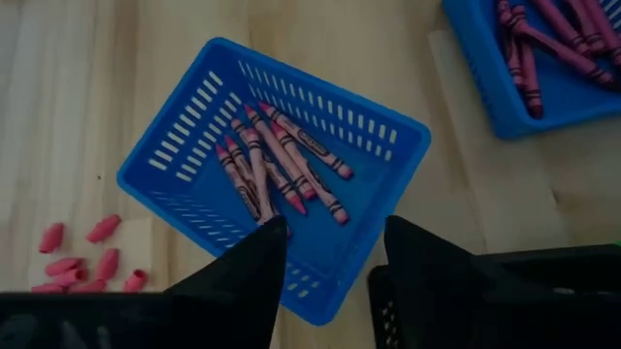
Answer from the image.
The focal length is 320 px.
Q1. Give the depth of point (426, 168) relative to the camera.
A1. approximately 212mm

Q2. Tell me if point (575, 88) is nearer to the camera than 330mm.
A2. yes

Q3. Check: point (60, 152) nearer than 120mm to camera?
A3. no

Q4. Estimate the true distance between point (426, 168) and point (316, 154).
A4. approximately 75mm

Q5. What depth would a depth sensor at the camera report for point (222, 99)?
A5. approximately 227mm

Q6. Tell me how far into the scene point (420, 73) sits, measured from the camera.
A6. approximately 230mm

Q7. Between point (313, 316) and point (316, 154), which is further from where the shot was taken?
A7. point (316, 154)

